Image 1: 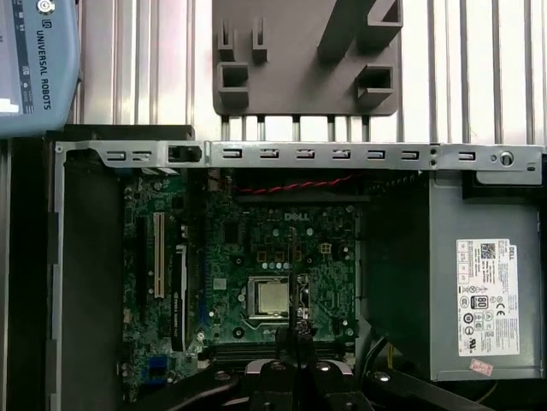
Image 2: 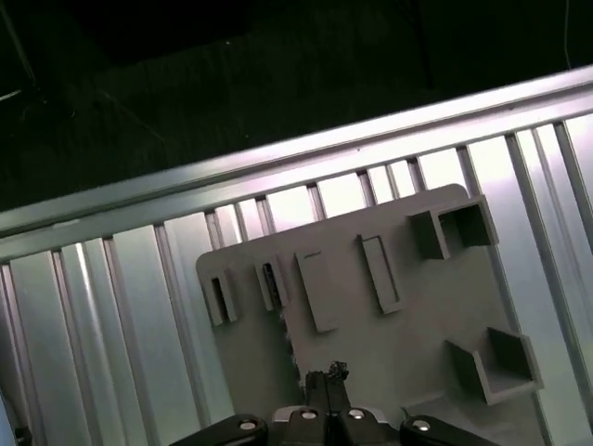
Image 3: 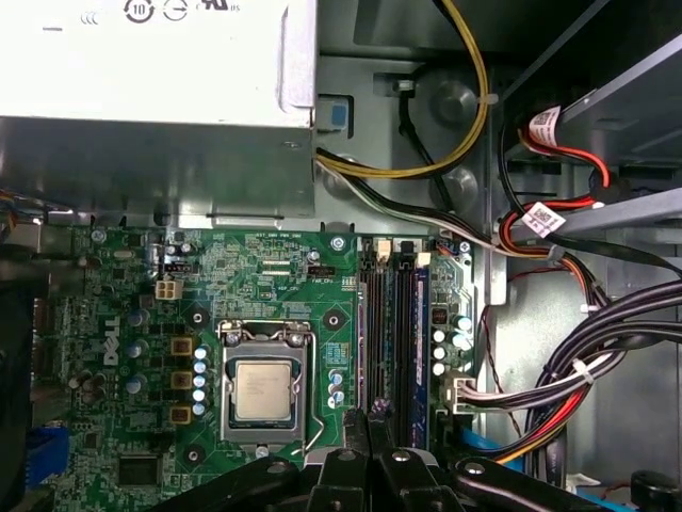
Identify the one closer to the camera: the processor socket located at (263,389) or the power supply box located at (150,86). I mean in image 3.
The power supply box
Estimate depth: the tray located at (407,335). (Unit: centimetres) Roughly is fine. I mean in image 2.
26 cm
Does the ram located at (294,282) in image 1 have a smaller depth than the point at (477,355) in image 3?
No
